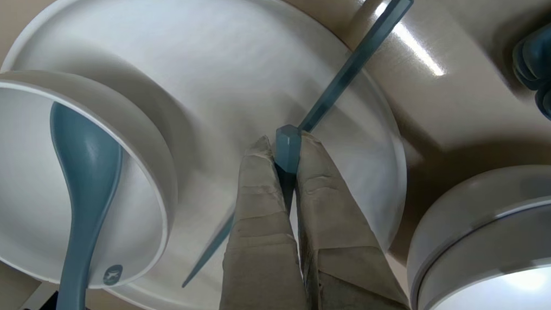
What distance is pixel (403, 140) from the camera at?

0.196 meters

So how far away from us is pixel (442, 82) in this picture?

0.179 meters

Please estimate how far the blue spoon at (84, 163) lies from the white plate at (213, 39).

0.095 meters

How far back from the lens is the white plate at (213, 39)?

0.170 meters

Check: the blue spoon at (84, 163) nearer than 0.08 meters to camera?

no

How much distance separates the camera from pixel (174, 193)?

0.166 meters

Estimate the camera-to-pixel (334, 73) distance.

0.170 meters

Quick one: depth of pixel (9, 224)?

0.181 meters

